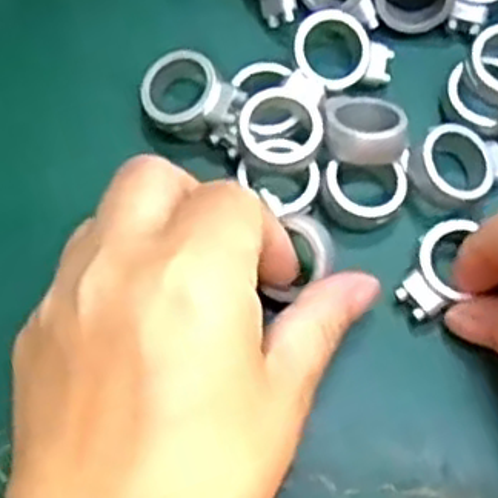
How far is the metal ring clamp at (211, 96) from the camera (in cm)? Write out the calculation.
Edge pixels: (140, 81), (243, 102)
Actual size ≈ 3.3 cm
Size in the image = sqrt((243 - 140)^2 + (102 - 81)^2) = 105 px
Focal length ≈ 930 px
Distance = focal length * actual size / size in the image = 930 * 3.3 / 105 = 29.2 cm
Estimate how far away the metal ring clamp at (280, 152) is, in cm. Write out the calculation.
Edge pixels: (237, 131), (324, 131)
Actual size ≈ 2.7 cm
Size in the image = 324 - 237 = 87 px
Distance = focal length * actual size / size in the image = 930 * 2.7 / 87 = 28.9 cm
